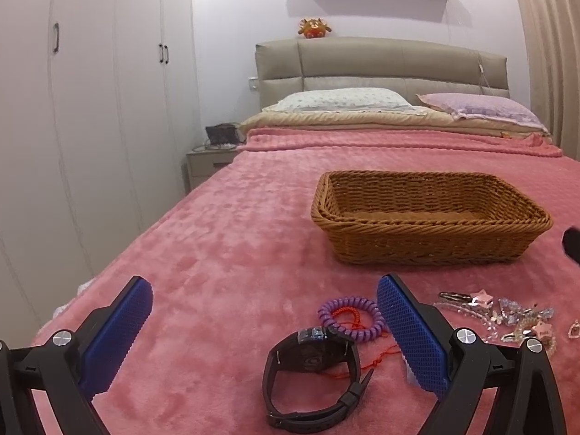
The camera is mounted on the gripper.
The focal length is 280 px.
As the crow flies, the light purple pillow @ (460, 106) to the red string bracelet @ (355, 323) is 137.1 cm.
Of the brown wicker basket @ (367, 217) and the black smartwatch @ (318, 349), the brown wicker basket is taller.
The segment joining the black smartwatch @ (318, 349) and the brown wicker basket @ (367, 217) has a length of 25.6 cm.
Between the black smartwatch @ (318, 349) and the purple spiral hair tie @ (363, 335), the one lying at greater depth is the purple spiral hair tie.
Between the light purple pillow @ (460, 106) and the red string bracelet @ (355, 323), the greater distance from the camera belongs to the light purple pillow.
